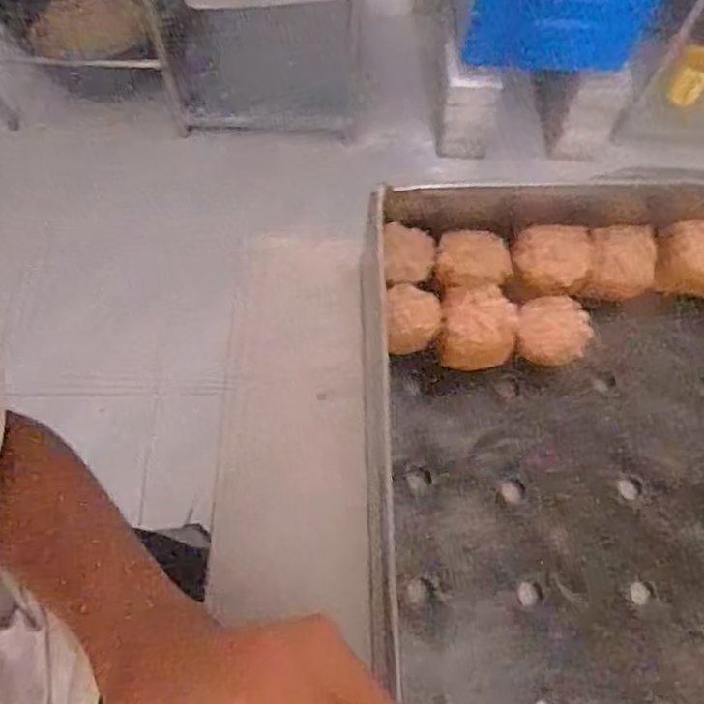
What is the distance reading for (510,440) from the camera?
437mm

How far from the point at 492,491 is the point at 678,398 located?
143mm

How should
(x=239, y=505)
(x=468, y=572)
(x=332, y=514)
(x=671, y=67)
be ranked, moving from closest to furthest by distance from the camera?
1. (x=468, y=572)
2. (x=332, y=514)
3. (x=239, y=505)
4. (x=671, y=67)

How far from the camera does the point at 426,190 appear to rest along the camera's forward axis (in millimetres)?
400

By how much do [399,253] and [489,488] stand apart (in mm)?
160

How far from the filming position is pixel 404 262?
43.6 centimetres

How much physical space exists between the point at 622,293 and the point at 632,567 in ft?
0.573

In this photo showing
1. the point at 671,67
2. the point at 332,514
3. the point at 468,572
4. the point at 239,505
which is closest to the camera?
the point at 468,572

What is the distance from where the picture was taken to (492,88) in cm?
130.9

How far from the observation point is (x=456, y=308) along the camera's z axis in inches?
16.19

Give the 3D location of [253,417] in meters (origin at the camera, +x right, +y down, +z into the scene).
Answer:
(-0.074, 0.049, 0.509)

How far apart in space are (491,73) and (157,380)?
0.994 metres

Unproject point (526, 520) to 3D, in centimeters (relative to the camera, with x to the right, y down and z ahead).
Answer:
(10.9, 10.5, 42.1)

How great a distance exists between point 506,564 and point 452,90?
112.6cm

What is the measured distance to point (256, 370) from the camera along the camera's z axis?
512mm

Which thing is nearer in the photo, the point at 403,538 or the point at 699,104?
the point at 403,538

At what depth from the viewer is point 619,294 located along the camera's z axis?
45.0 centimetres

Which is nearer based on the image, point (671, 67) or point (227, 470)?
point (227, 470)

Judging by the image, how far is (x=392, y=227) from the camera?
43.5cm

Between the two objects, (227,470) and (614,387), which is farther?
(227,470)

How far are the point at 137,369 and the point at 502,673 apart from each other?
1.268 feet

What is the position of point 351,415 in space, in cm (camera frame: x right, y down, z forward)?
(0.0, 4.2, 45.2)

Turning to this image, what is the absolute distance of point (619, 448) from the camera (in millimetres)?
444
